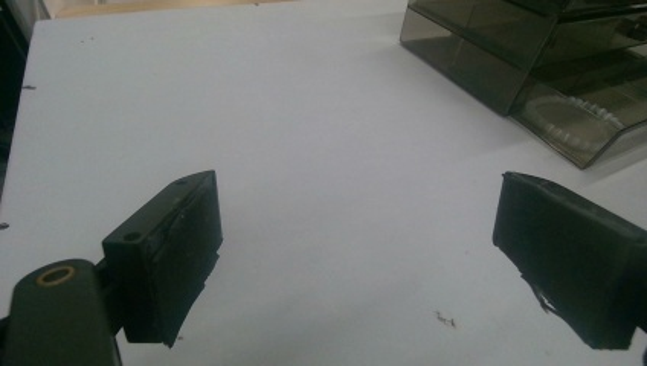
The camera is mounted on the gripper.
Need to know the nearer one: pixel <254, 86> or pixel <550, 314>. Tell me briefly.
It's pixel <550, 314>.

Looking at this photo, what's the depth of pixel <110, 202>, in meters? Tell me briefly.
Looks like 0.157 metres.

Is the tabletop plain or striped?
Plain

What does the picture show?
An open robot gripper is held over a mostly empty white surface, with a see-through smoky organizer in the corner.

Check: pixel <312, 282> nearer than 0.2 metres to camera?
Yes.

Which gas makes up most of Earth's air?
Nitrogen

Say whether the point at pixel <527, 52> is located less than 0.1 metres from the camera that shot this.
No.

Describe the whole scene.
Two dark gripper jaws are spread apart above a white tabletop with a few small specks and marks on it. At the top right is a translucent, smoky-colored drawer or tray unit with a pale, coiled item inside. The middle of the table is empty.

